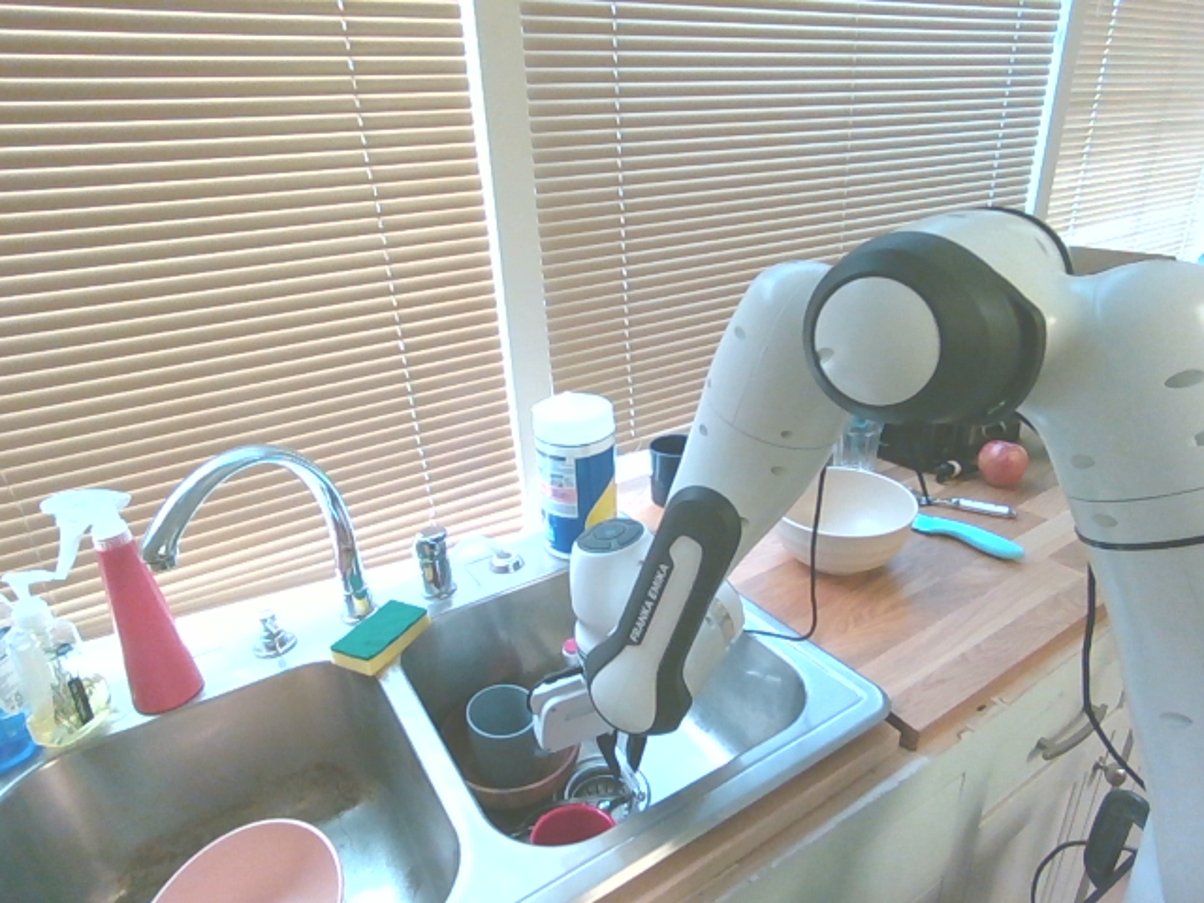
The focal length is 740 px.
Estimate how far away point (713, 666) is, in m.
0.67
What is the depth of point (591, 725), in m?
0.81
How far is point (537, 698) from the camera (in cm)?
78.7
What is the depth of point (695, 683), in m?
0.64
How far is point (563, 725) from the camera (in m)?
0.80
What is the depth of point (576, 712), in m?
0.80
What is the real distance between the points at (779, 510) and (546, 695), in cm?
36.1
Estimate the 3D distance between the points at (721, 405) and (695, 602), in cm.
15.5
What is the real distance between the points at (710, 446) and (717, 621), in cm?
20.4
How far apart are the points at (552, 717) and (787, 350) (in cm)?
48.4
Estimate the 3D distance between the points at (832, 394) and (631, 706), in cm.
30.9
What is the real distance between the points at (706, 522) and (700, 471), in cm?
4.0
